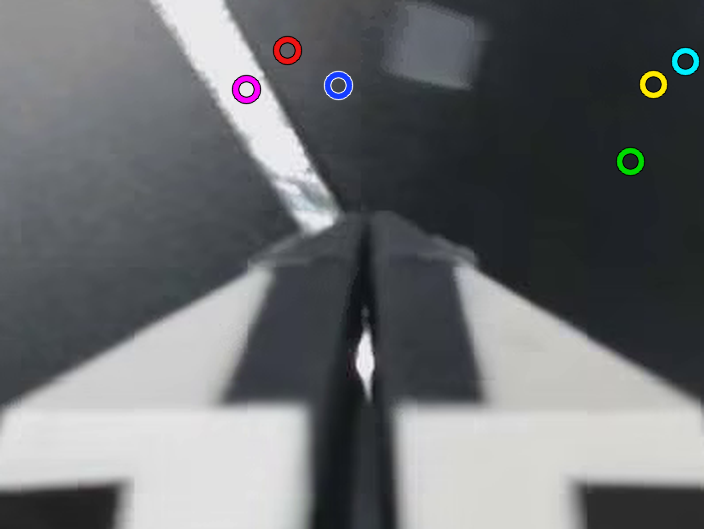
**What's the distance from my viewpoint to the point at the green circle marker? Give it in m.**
~0.289 metres

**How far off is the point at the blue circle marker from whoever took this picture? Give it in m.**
~0.287 metres

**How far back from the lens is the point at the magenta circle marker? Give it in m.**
~0.288 metres

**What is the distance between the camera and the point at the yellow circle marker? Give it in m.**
~0.287 metres

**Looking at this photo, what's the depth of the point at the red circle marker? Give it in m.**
~0.286 metres

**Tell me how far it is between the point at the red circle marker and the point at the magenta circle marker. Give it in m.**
~0.014 metres

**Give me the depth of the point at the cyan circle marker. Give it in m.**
~0.286 metres

